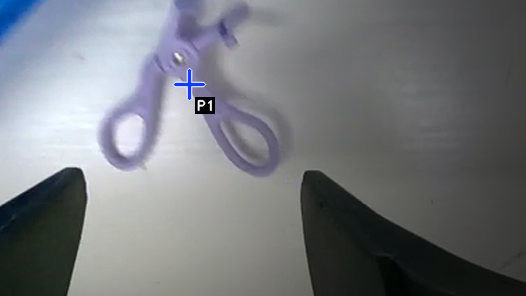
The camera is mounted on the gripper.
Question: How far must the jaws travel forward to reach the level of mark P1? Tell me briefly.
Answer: Looking down the gripper's axis, the fingertips are behind mark P1 by 0.079 metres.

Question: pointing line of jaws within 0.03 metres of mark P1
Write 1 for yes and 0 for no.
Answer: 0

